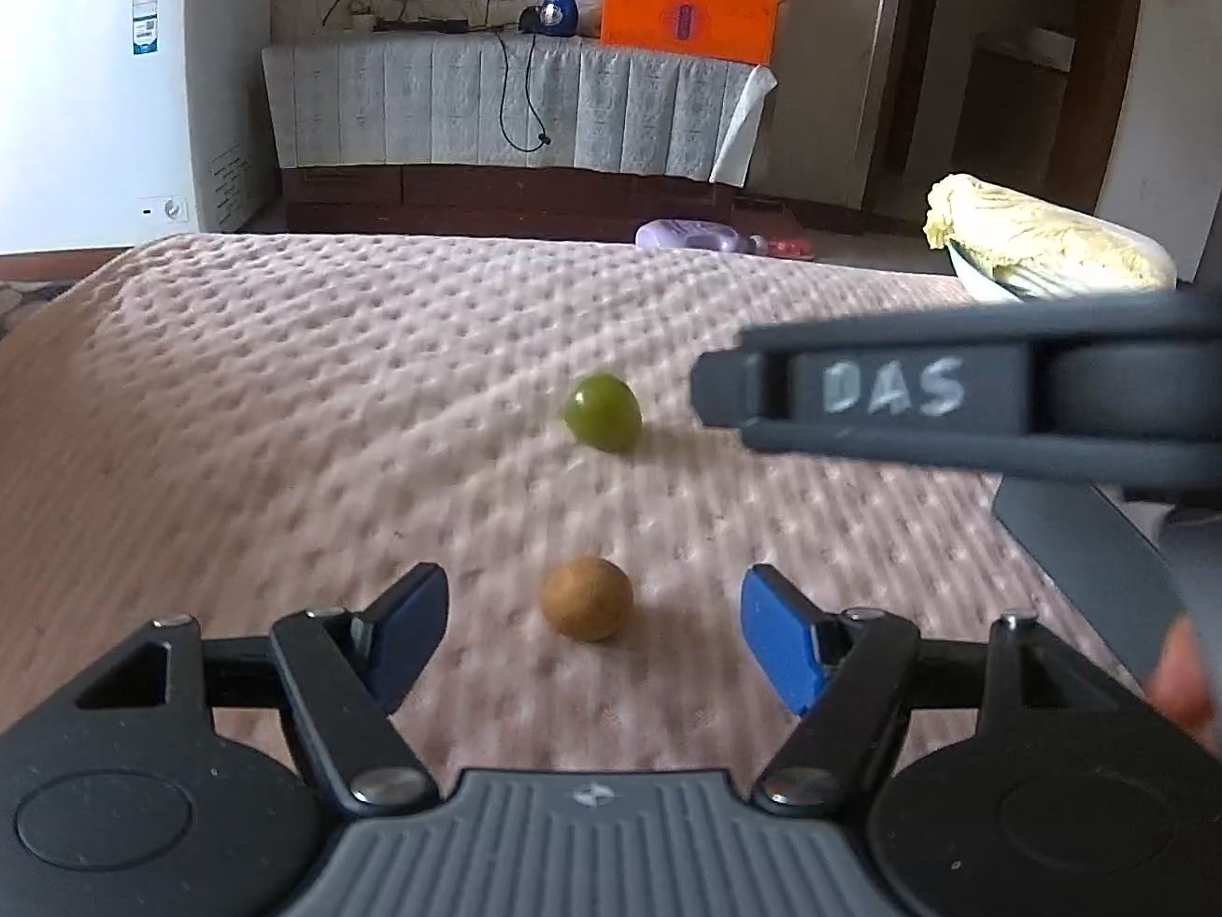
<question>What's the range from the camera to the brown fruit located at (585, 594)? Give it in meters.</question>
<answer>about 0.179 meters</answer>
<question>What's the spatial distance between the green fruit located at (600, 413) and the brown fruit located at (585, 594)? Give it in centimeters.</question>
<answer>about 8.8 centimeters</answer>
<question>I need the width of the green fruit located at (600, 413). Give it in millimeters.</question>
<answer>about 29 millimeters</answer>
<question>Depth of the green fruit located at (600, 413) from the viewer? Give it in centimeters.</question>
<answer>about 25.3 centimeters</answer>
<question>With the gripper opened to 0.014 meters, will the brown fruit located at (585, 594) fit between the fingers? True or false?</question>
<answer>false</answer>
